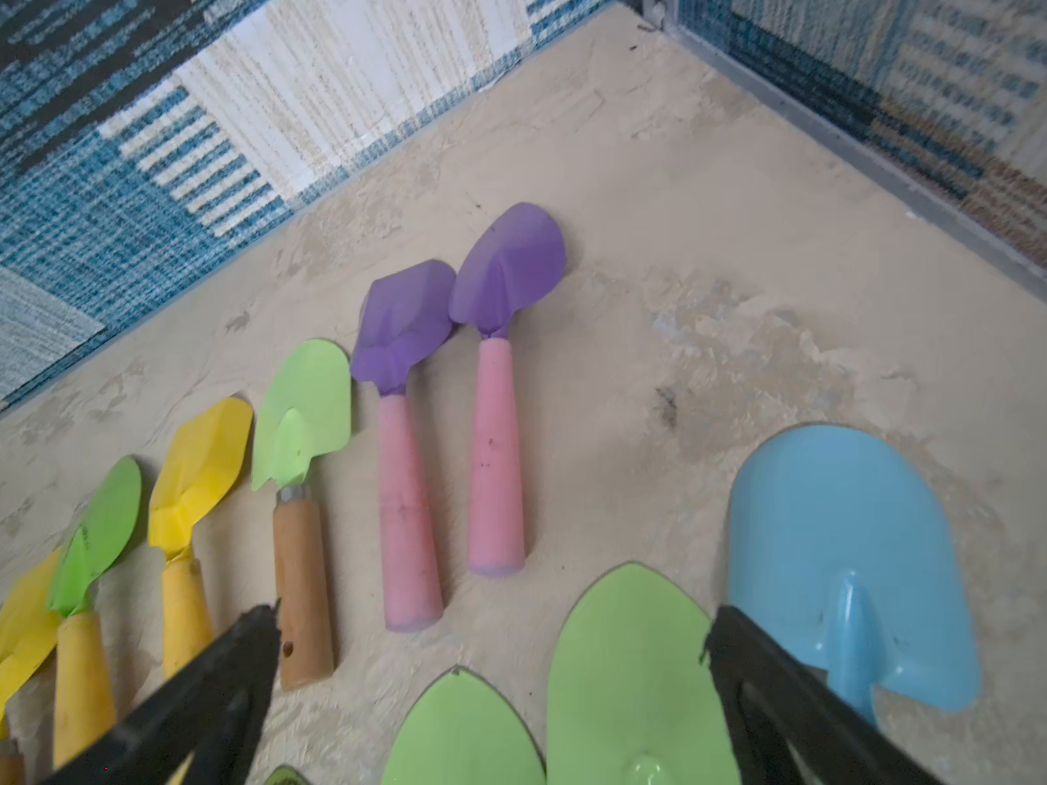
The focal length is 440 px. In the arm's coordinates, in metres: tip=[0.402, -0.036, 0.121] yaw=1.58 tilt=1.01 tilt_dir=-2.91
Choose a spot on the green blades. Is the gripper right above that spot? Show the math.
Green blades: at (629, 664)
Spot straight below the gripper: (582, 646)
Gap right in the picture ≈ 0.018 m
Gap up in the picture ≈ -0.006 m
Picture right, in the arm's axes = (cos(yaw), sin(yaw)) = (cos(1.58), sin(1.58)) = (-0.009, 1.000)
Picture up, in the arm's axes = (-sin(yaw), cos(yaw)) = (-1.000, -0.009)
Move = gap right × picture right + gap up × picture up = 0.018 × (-0.009, 1.000) + (-0.006) × (-1.000, -0.009) = (0.006, 0.018) m
New position = tip + move = (0.402, -0.036) + (0.006, 0.018) = (0.408, -0.018) m
Length of the move = √(0.006² + 0.018²) = 0.019 m
Lined up (within 0.02 m)? 0.019 < 0.02, so yes
